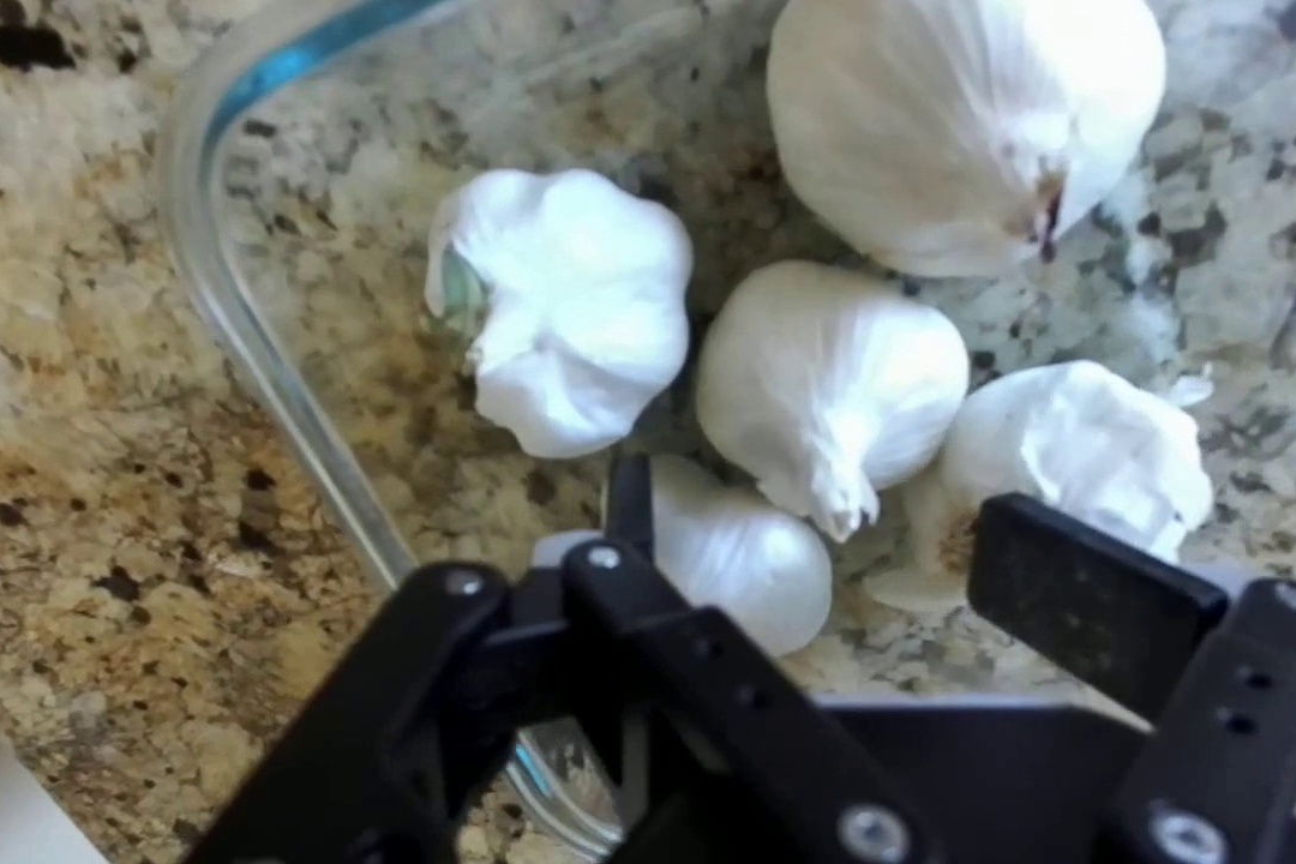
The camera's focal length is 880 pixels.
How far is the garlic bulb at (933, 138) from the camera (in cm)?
13.1
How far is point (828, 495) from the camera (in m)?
0.150
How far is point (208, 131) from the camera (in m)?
0.182
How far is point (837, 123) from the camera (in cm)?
12.9
